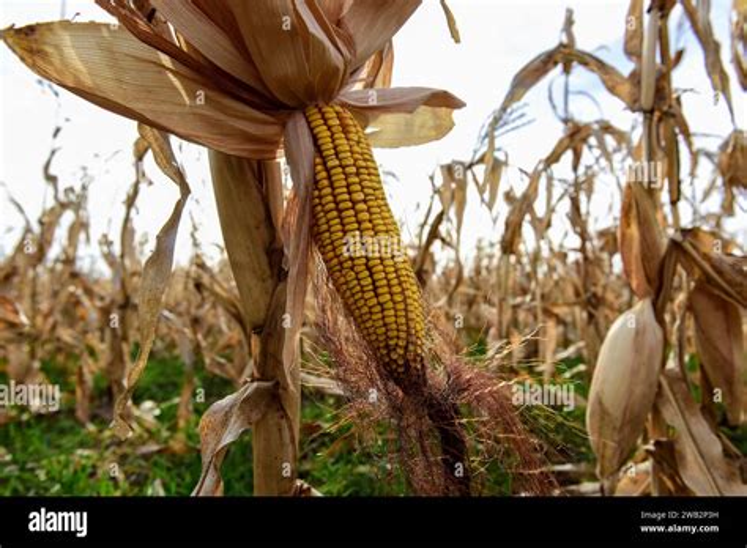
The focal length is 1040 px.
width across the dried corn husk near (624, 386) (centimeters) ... 6.6
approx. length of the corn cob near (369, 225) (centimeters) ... 19.1
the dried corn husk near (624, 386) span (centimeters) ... 19.2
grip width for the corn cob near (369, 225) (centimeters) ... 5.3
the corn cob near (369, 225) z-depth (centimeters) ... 69.4
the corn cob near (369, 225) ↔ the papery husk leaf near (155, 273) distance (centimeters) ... 17.2
